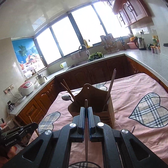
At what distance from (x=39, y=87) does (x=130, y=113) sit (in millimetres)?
1371

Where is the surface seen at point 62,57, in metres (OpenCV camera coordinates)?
(-0.608, -0.750, 2.133)

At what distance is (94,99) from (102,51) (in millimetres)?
1642

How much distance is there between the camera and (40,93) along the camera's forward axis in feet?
3.868

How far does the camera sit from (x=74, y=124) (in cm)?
7.4

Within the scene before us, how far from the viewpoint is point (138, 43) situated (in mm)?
980

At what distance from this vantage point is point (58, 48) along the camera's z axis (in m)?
2.026

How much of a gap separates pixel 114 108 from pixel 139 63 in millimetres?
608

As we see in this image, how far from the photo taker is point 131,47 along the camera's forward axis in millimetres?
1292

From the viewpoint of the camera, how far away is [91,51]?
1726 millimetres

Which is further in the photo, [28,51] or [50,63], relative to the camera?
[50,63]

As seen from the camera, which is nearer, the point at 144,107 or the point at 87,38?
the point at 144,107

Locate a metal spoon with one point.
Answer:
(66, 97)

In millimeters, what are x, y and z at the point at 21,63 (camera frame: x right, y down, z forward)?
(-1549, -548, 1488)

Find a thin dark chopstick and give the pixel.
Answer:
[86,103]

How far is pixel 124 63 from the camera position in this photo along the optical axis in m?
1.179

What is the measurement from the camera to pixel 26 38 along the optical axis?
163.9 centimetres

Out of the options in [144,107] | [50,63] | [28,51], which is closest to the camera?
[144,107]

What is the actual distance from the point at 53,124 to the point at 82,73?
115.3cm
